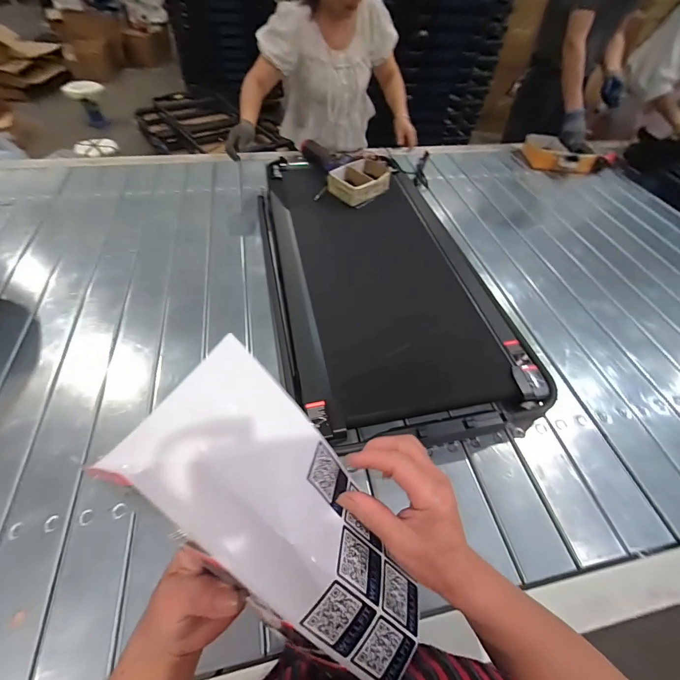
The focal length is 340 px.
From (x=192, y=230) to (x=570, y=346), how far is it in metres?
1.158

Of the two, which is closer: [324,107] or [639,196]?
[324,107]

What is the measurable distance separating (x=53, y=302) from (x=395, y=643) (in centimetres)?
104.1

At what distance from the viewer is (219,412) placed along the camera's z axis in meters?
0.198

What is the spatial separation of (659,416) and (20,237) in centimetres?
178.8

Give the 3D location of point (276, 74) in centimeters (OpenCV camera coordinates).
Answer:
(-22.7, -94.9, 120.1)

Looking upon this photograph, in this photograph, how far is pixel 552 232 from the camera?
127.1 cm

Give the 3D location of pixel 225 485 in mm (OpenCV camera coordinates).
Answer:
(-66, 83, 192)

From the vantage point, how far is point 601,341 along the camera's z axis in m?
0.884

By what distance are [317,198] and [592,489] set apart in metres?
1.018

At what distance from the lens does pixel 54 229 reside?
42.32 inches

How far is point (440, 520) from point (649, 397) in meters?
0.823

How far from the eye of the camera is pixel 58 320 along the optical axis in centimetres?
82.3

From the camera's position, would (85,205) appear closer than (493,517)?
No

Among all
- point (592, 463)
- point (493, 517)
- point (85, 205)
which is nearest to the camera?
point (493, 517)

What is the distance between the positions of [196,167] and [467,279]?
116.1cm

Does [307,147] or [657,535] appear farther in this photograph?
[307,147]

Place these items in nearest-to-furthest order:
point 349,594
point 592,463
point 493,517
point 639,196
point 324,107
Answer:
point 349,594
point 493,517
point 592,463
point 324,107
point 639,196

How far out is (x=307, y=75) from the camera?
122.3 cm

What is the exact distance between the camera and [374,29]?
1.217 m

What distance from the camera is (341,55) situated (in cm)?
120.7

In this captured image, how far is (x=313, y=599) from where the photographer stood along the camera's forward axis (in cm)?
21.7

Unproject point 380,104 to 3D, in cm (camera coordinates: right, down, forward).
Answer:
(20.4, -120.2, 171.5)
